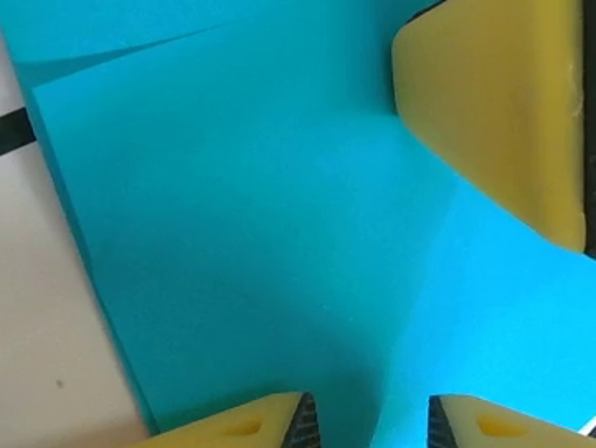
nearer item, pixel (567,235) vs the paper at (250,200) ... Pixel (567,235)
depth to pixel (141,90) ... 0.083 m
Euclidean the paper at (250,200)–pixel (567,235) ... 0.042 m
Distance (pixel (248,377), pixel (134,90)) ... 0.042 m
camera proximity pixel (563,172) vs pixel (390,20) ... Pixel (563,172)
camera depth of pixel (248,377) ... 0.094 m
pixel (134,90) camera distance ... 0.083 m
